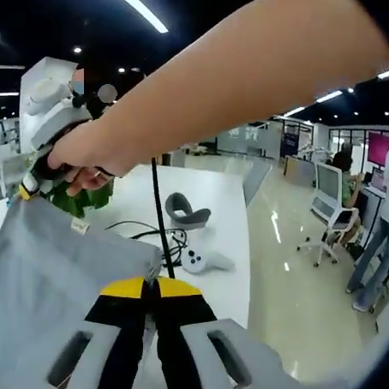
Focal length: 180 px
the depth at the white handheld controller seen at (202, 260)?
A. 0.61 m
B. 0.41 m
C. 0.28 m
B
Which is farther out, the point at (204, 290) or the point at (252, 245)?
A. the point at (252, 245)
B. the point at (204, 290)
A
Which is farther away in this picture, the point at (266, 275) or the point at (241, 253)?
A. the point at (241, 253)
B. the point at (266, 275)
B
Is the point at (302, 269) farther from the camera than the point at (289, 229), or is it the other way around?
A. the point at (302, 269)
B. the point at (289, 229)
B
